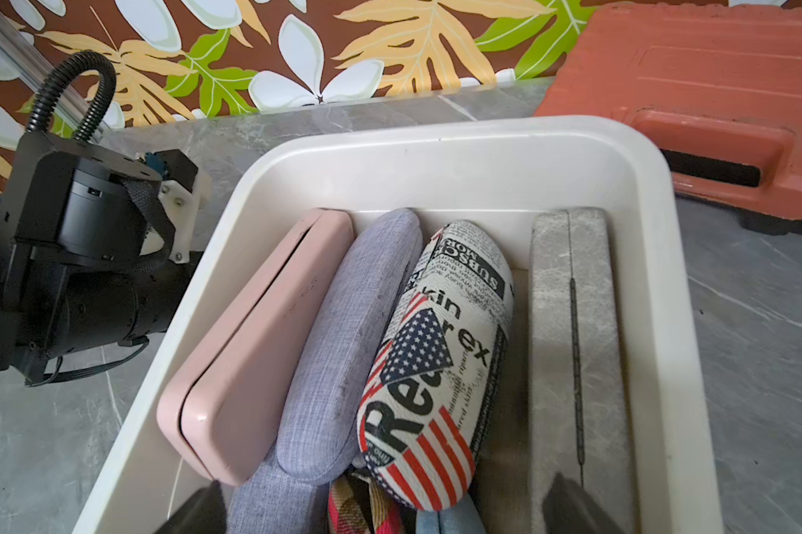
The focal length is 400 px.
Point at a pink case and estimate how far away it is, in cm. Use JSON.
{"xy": [222, 397], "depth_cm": 17.9}
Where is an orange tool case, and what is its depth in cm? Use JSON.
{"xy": [790, 107], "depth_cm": 29.9}
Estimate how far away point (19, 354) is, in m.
0.236
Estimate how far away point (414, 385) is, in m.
0.172
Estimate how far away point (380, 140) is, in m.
0.234
